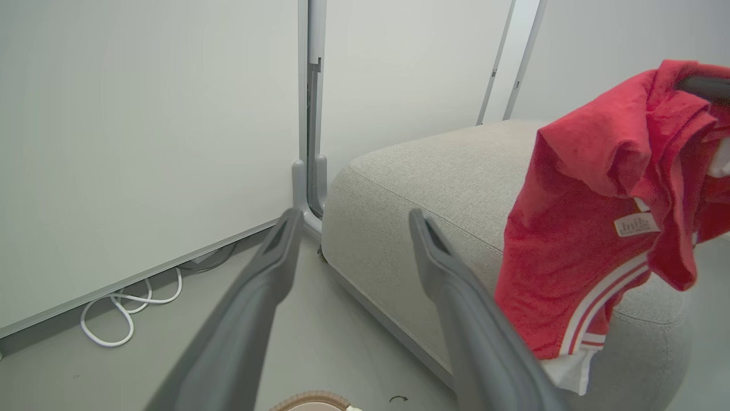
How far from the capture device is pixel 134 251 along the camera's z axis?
555 millimetres

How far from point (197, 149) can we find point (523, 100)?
50.11 inches

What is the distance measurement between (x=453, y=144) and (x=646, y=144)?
0.462m

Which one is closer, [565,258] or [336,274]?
[565,258]

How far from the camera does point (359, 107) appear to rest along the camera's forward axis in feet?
2.766

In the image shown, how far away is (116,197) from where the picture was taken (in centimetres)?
49.6

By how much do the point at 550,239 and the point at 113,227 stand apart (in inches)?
27.14

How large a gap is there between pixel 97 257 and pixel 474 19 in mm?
1329

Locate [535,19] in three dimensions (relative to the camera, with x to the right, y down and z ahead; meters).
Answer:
(0.694, -0.714, 1.094)

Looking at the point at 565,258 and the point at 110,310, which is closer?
the point at 565,258

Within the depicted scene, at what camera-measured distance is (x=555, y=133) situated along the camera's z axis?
19.2 centimetres

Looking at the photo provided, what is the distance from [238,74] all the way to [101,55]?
0.218 meters

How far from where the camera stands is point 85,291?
0.513m

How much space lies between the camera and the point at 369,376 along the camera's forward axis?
515mm

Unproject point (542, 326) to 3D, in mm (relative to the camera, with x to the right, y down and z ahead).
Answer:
(169, 124, 257)

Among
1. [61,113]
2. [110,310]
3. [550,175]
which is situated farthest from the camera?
[110,310]

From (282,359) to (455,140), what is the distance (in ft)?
1.926

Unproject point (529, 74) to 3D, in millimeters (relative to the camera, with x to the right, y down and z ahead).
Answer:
(705, -517, 1168)

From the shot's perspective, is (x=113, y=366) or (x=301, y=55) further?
(x=301, y=55)

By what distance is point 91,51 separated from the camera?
39.7 cm

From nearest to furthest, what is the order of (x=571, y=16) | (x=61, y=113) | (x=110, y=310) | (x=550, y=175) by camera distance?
(x=550, y=175) → (x=61, y=113) → (x=110, y=310) → (x=571, y=16)

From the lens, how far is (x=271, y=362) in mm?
519

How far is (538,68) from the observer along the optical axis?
113.7cm
